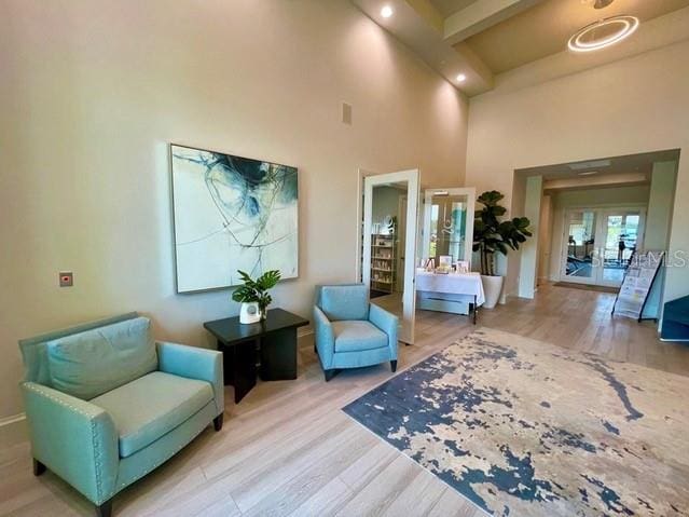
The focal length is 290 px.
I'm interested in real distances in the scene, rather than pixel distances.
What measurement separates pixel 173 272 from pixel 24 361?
3.39 feet

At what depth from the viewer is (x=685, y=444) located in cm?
207

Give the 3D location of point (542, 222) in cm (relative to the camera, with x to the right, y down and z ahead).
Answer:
(588, -105, 855)

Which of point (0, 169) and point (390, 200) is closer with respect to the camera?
point (0, 169)

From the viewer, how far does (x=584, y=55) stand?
4934 millimetres

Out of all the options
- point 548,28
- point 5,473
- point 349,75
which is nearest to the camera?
point 5,473

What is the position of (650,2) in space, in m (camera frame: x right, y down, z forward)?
(4.27, -3.56, 4.02)

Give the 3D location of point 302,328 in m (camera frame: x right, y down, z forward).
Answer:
(-0.54, 0.90, 3.70)

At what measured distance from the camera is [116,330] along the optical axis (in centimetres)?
202

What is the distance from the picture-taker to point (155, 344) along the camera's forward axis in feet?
7.22

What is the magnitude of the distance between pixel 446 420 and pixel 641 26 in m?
6.56

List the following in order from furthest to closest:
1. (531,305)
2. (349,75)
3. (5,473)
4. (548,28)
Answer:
1. (531,305)
2. (548,28)
3. (349,75)
4. (5,473)

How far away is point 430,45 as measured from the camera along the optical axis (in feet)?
15.3

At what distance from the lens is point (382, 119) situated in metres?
4.39

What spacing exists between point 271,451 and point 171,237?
1.85 metres

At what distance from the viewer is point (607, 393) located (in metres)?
2.73

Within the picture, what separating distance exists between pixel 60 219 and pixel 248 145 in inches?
63.6

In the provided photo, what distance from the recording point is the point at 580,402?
2.59 m

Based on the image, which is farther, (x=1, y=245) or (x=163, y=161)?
(x=163, y=161)

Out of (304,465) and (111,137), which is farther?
(111,137)

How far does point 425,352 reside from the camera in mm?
3600

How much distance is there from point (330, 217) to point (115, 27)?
2506 millimetres

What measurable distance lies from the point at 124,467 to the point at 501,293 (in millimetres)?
6502
